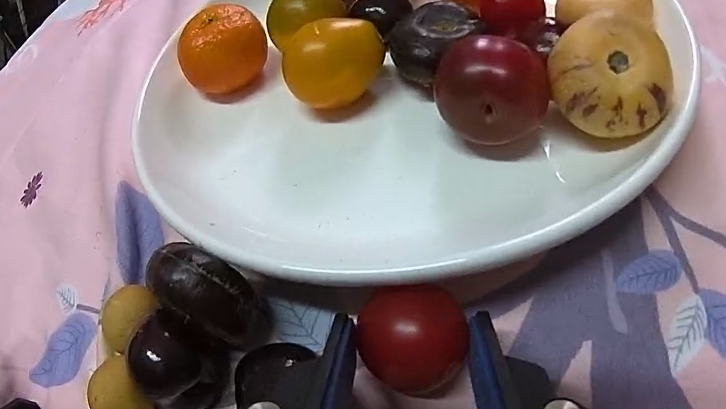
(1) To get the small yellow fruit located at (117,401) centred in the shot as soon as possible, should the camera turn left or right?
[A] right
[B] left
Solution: [B] left
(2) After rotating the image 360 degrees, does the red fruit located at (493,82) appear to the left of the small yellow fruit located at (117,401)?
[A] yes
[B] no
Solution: [B] no
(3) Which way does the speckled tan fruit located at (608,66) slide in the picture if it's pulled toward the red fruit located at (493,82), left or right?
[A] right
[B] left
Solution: [B] left
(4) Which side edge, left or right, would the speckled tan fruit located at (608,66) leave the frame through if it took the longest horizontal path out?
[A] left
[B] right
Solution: [A] left
